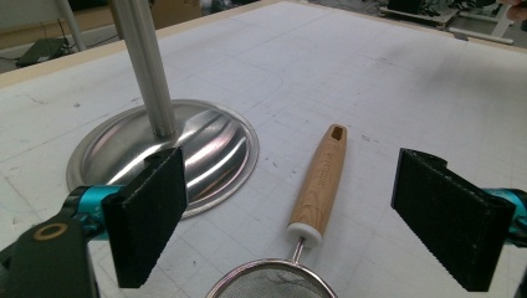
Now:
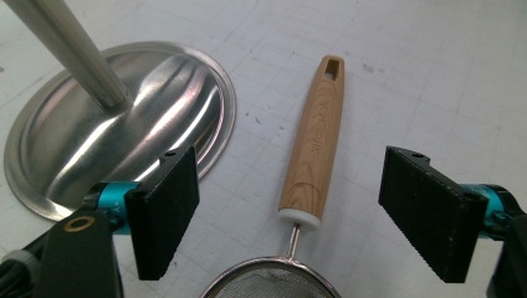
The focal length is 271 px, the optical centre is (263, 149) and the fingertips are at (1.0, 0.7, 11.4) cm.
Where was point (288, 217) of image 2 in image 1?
[296, 229]
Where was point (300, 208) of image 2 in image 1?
[306, 222]
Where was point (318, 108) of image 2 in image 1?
[325, 157]
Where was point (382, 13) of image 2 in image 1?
[378, 102]
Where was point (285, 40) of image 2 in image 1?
[301, 111]
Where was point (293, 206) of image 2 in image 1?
[301, 221]
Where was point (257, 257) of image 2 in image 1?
[264, 259]
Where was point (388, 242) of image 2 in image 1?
[379, 268]
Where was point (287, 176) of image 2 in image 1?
[297, 203]
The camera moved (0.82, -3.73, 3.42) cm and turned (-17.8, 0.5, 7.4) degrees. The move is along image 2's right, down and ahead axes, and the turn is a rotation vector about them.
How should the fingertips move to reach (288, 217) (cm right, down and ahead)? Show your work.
Match in image 1: (296, 229)
Lens distortion: small
Corrected for the turn = (296, 229) rotated by (17.8, -0.5, -7.4) degrees = (297, 138)
Disparity in y = 138 - 217 = -79 px
Pixels from centre = 138 - 149 = -11 px
Depth = (focal length * move down - pixels from centre * move ahead) / disparity = (271 * (-3.73) - (-11) * 3.42) / (-79) = (-1010.83 - (-37.62)) / (-79) = -973.21 / (-79) = 12.3 cm
Right of the camera = (x - centre x) * depth / focal length = (288 - 263) * 12.3 / 271 = 1.1 cm
Down from the camera = (y - centre y) * depth / focal length = (217 - 149) * 12.3 / 271 = 3.1 cm
Offset = (right, down, depth) - fingertips = (1.1, 3.1, 12.3) - (1.0, 0.7, 11.4) = (0.1, 2.4, 0.9) cm
Is that point where the fingertips would close? no
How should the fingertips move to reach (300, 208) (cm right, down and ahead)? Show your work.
Match in image 1: (306, 222)
Lens distortion: small
Corrected for the turn = (306, 222) rotated by (17.8, -0.5, -7.4) degrees = (306, 131)
Disparity in y = 131 - 208 = -77 px
Pixels from centre = 131 - 149 = -18 px
Depth = (focal length * move down - pixels from centre * move ahead) / disparity = (271 * (-3.73) - (-18) * 3.42) / (-77) = (-1010.83 - (-61.56)) / (-77) = -949.27 / (-77) = 12.3 cm
Right of the camera = (x - centre x) * depth / focal length = (300 - 263) * 12.3 / 271 = 1.7 cm
Down from the camera = (y - centre y) * depth / focal length = (208 - 149) * 12.3 / 271 = 2.7 cm
Offset = (right, down, depth) - fingertips = (1.7, 2.7, 12.3) - (1.0, 0.7, 11.4) = (0.7, 2.0, 0.9) cm
Is that point where the fingertips would close? no
